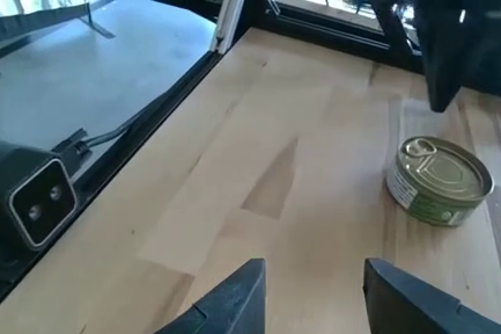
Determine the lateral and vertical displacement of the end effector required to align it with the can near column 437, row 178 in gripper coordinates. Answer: 11.4 cm to the right / 2.7 cm down
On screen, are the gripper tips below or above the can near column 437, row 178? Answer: below
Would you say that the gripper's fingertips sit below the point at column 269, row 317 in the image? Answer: no
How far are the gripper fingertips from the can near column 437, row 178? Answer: 23.3 cm
